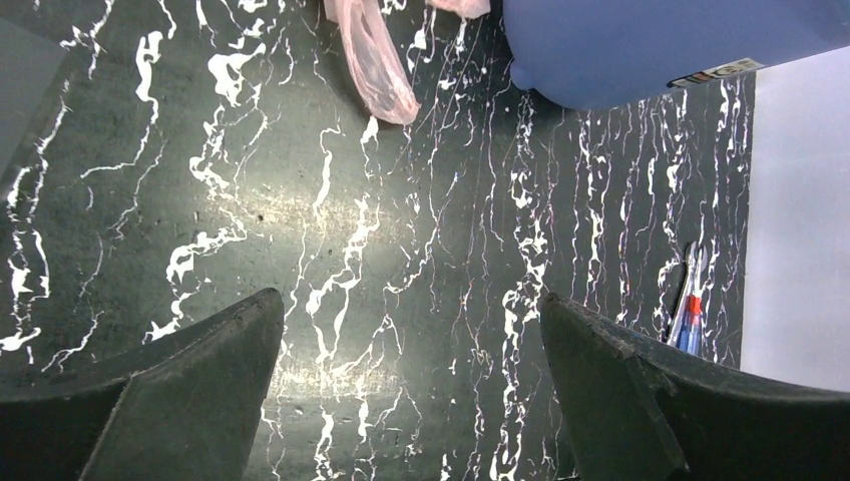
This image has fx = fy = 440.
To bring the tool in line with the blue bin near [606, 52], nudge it right.
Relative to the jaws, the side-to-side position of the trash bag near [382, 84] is 1in left.
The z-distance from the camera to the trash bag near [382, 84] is 15in.
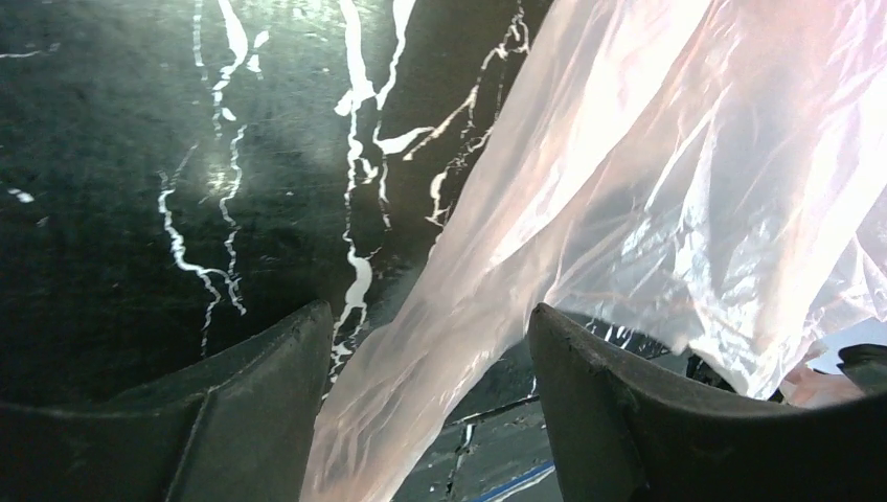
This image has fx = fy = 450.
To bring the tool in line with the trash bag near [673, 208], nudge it right.
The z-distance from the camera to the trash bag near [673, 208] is 10in.
